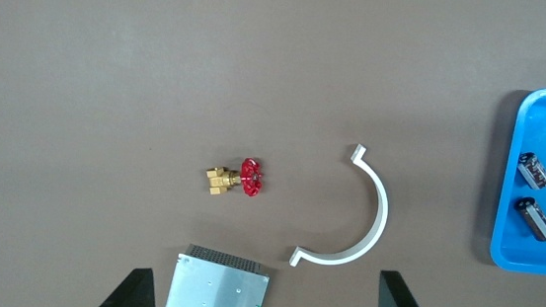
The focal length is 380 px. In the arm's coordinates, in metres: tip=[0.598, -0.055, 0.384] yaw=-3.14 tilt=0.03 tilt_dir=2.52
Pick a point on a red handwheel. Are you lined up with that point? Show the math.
Red handwheel: pixel (251, 167)
Going straight down, the gripper lands at: (277, 161)
Gap right in the image ≈ -0.034 m
Gap up in the image ≈ -0.001 m
Image right, in the arm's axes = (cos(yaw), sin(yaw)) = (cos(-3.14), sin(-3.14)) = (-1.000, -0.002)
Image up, in the arm's axes = (-sin(yaw), cos(yaw)) = (0.002, -1.000)
Move = gap right × image right + gap up × image up = -0.034 × (-1.000, -0.002) + (-0.001) × (0.002, -1.000) = (0.034, 0.001) m
Target = tip + move = (0.598, -0.055) + (0.034, 0.001) = (0.632, -0.054) m
Distance to move = √(0.034² + 0.001²) = 0.034 m
Lined up (within 0.02 m)? 0.034 ≥ 0.02, so no
